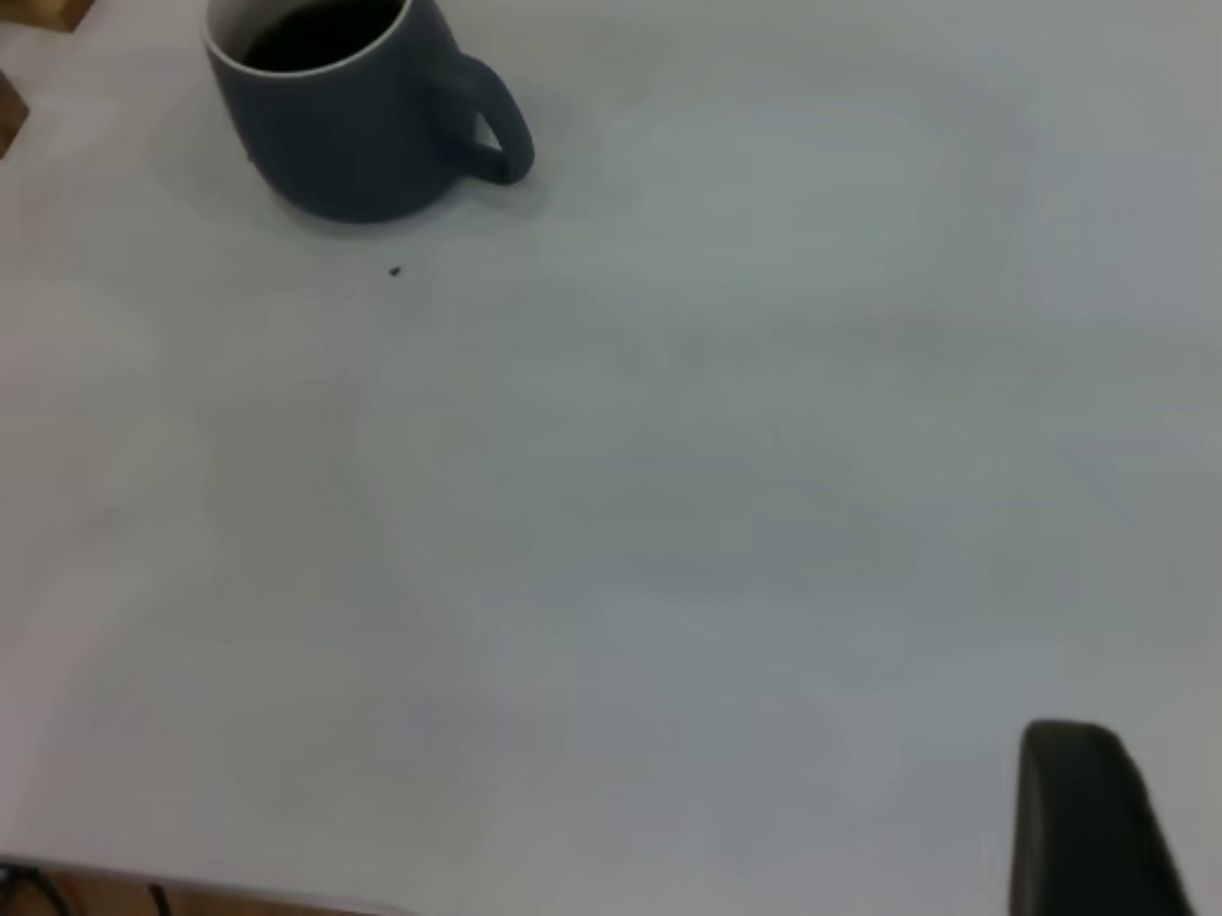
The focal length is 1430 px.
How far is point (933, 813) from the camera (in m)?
0.420
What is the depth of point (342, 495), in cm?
47.5
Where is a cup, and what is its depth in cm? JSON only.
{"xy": [340, 88], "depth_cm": 46.0}
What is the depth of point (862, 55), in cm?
55.7
